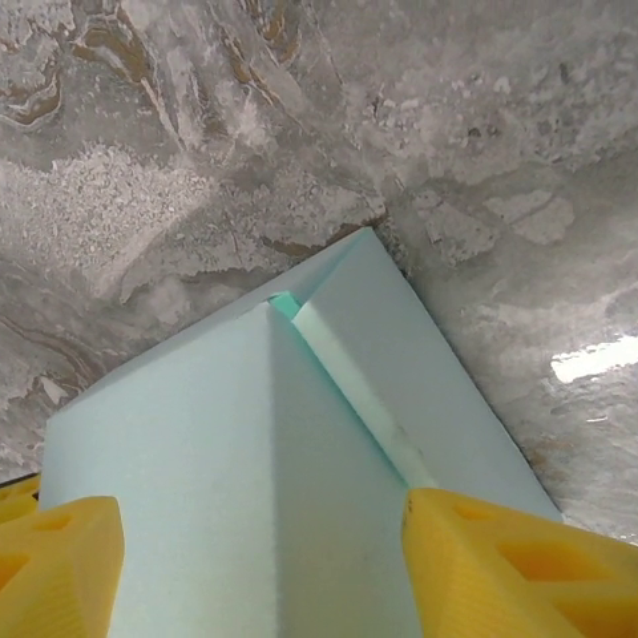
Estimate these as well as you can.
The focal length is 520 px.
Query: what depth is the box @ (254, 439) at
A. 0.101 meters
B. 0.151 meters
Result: A.
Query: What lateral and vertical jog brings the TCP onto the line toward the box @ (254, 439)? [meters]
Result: Left by 0.001 meters, up by 0.007 meters.
